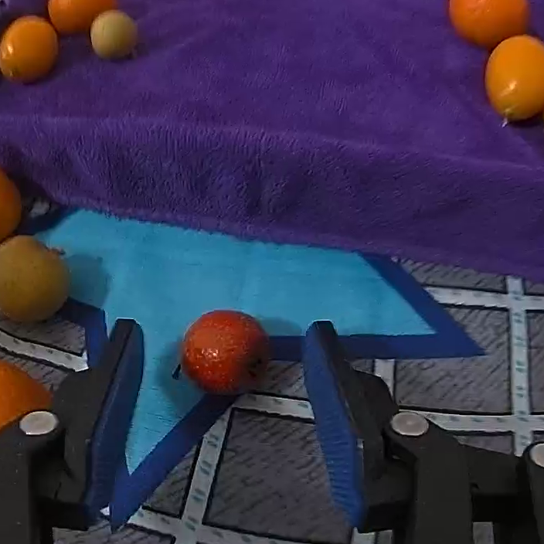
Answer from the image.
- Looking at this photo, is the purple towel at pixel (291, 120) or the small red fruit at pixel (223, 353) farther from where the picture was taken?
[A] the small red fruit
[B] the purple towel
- [B]
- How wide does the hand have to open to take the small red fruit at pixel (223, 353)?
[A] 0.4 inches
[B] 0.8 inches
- [B]
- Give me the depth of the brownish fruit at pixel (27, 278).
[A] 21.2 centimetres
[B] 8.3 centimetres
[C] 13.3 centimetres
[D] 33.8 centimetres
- [C]
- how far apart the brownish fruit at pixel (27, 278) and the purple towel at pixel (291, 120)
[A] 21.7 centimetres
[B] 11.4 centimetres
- [B]
